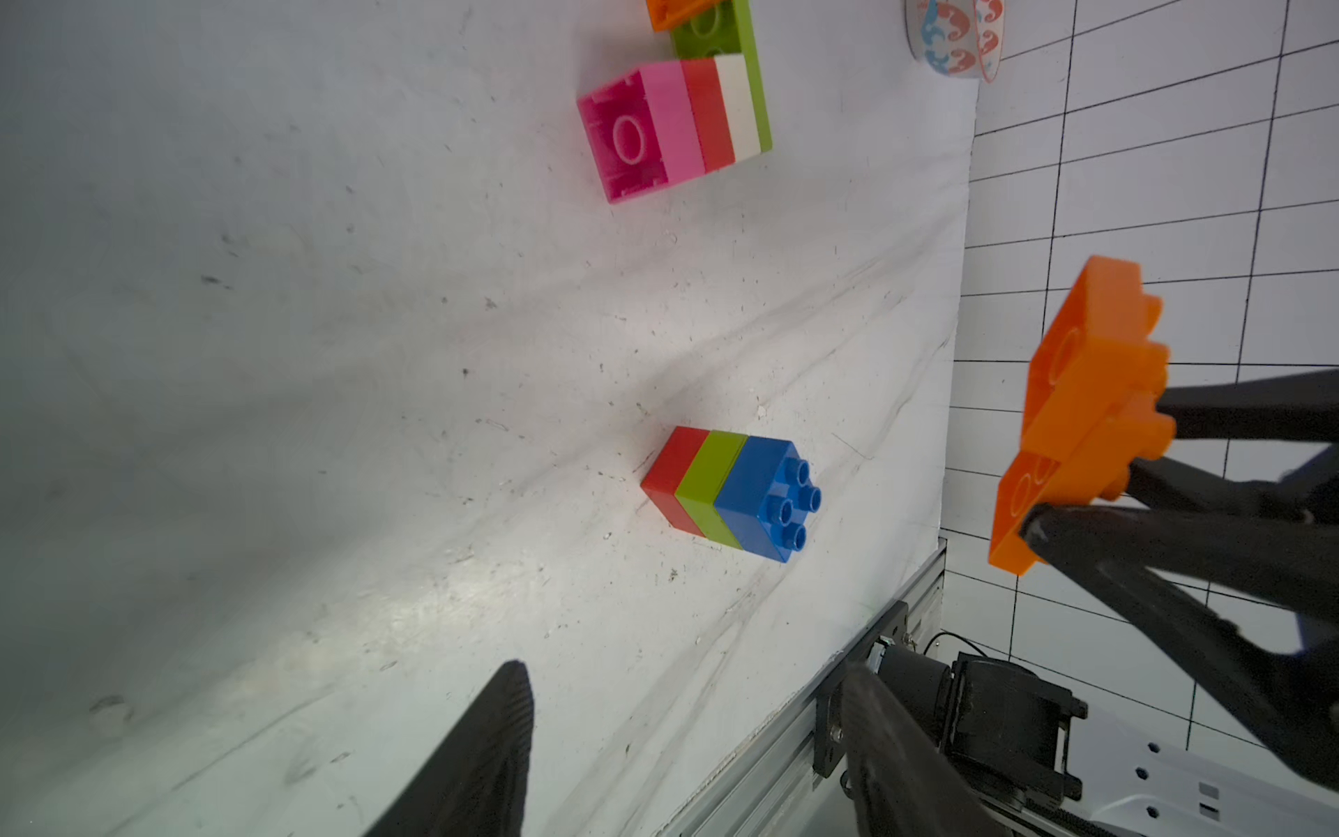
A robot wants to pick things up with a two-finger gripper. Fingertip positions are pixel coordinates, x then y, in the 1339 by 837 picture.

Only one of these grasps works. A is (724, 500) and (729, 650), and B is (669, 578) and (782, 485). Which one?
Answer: B

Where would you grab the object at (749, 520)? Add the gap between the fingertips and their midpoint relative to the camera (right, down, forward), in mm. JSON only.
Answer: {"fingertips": [[727, 409], [735, 566]], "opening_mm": 63, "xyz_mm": [16, 27, 189]}

